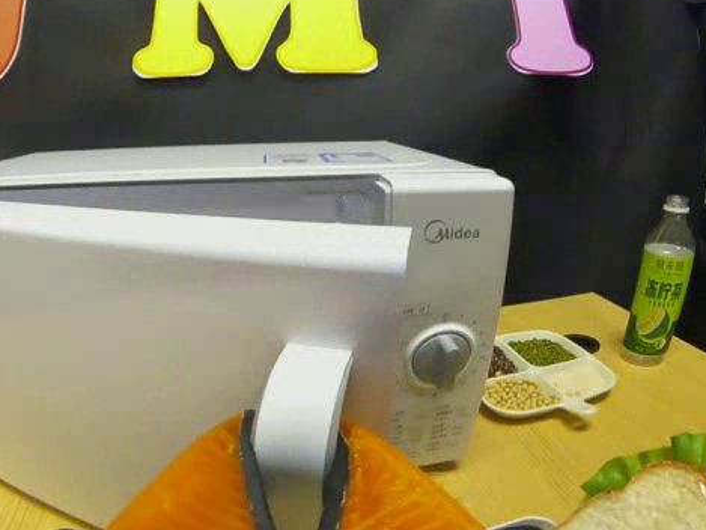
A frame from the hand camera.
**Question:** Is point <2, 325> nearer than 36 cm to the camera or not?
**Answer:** Yes.

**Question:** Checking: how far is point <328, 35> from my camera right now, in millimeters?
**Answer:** 631 mm.

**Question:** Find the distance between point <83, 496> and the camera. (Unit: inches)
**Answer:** 8.3 in.

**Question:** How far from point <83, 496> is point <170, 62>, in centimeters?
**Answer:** 60.9 cm.

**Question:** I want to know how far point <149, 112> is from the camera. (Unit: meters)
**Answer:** 0.592 m.

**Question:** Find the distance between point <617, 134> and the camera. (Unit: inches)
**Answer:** 29.1 in.

